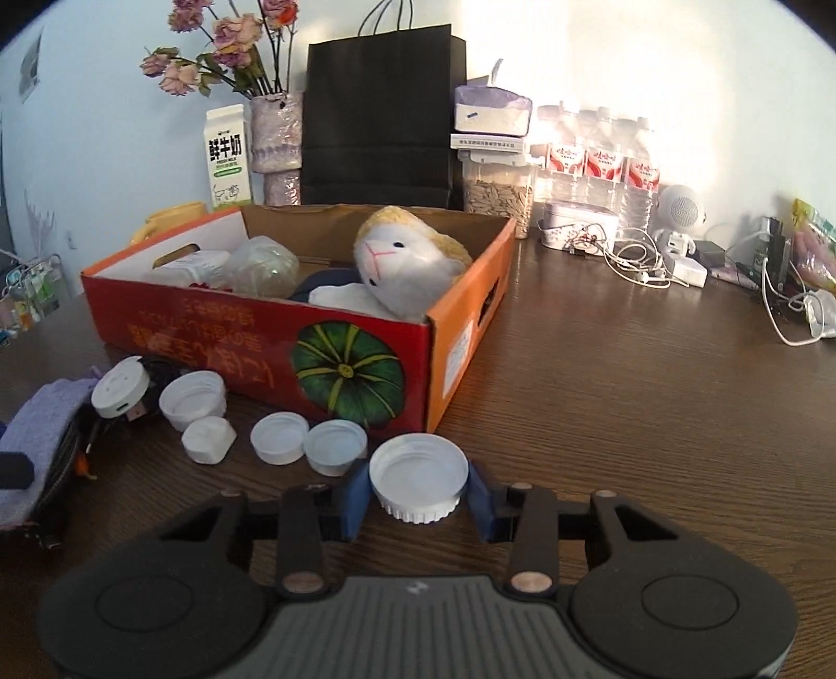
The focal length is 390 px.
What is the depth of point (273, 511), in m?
0.09
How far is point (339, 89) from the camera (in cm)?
47.7
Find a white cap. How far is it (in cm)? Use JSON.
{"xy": [419, 472], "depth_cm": 14.2}
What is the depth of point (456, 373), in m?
0.21
